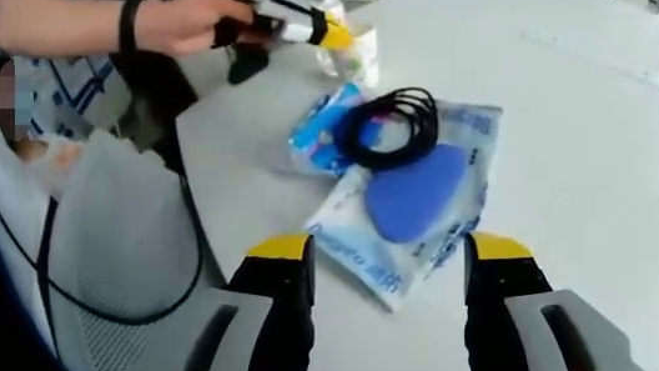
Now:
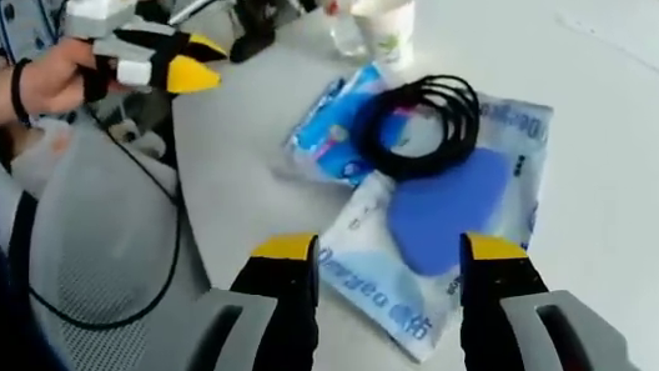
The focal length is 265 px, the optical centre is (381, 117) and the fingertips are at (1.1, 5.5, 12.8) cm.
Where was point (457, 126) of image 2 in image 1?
[421, 128]
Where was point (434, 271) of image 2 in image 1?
[403, 240]
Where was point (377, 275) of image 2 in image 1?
[357, 243]
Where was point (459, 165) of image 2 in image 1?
[424, 158]
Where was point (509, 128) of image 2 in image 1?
[465, 127]
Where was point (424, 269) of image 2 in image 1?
[395, 238]
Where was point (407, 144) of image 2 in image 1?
[381, 143]
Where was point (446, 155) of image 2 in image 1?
[412, 150]
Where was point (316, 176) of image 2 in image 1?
[307, 170]
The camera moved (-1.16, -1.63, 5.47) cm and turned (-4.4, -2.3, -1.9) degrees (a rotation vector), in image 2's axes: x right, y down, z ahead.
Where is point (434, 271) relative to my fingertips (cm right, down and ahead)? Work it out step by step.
Same point in image 1: (403, 240)
Lens distortion: too large to triangulate
Depth by eye ≈ 14.6 cm
Right of the camera ≈ 3.4 cm
Down from the camera ≈ 9.9 cm
From the fingertips = (right, down, depth) - fingertips = (3.4, 9.9, 14.6) - (1.1, 5.5, 12.8) = (2.3, 4.4, 1.8) cm
Between the fingers? no
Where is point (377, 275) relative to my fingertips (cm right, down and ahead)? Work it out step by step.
Same point in image 1: (357, 243)
Lens distortion: too large to triangulate
Depth by eye ≈ 14.9 cm
Right of the camera ≈ -0.3 cm
Down from the camera ≈ 10.2 cm
From the fingertips = (right, down, depth) - fingertips = (-0.3, 10.2, 14.9) - (1.1, 5.5, 12.8) = (-1.4, 4.7, 2.1) cm
Between the fingers? no
